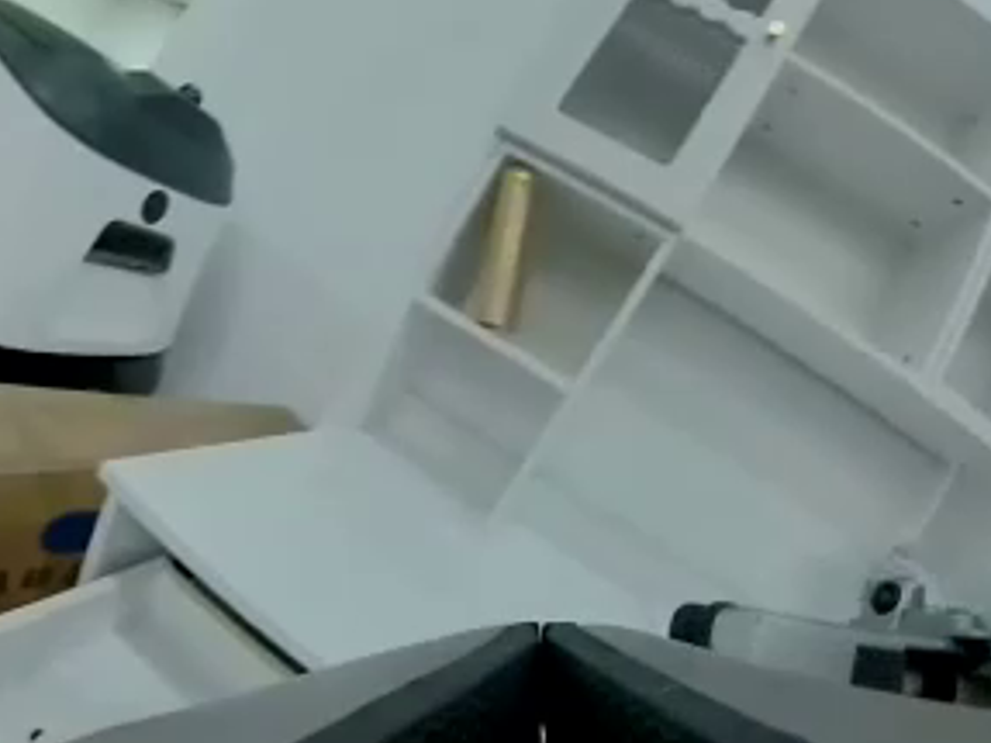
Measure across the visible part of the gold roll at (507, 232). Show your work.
Physical span ~ 24.2 cm
Endpoints: (488, 325), (523, 163)
Span in the image = sqrt((523 - 488)**2 + (325 - 163)**2) = 166 px
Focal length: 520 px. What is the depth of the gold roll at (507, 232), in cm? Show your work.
Distance from the camera = focal length * physical span / span in the image = 520 * 24.2 / 166 = 75.8 cm
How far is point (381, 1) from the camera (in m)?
1.05
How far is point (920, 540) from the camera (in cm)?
83.7
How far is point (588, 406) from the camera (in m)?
0.94
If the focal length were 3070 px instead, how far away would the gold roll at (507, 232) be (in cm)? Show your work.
Distance from the camera = focal length * physical span / span in the image = 3070 * 24.2 / 166 = 447.6 cm
